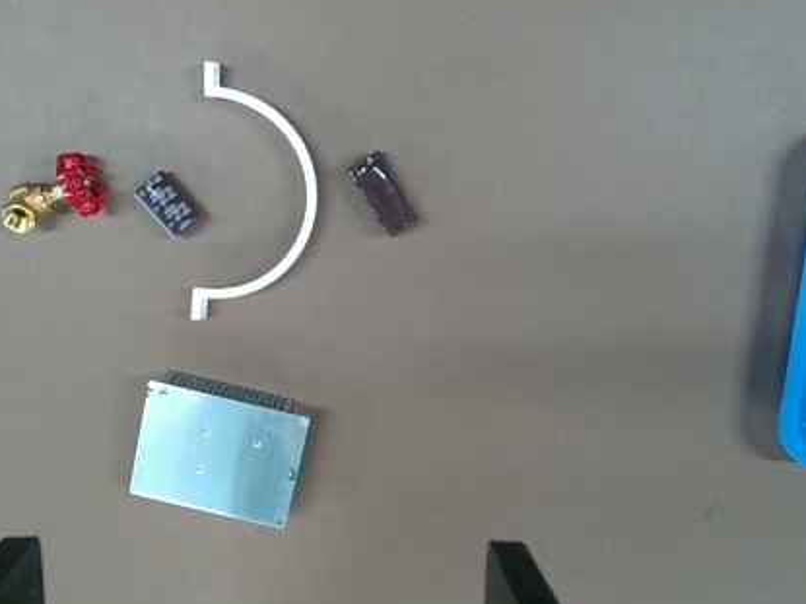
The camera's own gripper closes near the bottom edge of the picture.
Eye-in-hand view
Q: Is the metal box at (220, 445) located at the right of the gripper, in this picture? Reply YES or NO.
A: NO.
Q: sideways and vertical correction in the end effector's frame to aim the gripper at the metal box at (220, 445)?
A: Shift 0.062 meters to the left and 0.093 meters down.
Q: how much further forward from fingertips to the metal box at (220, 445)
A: Still 0.426 meters.
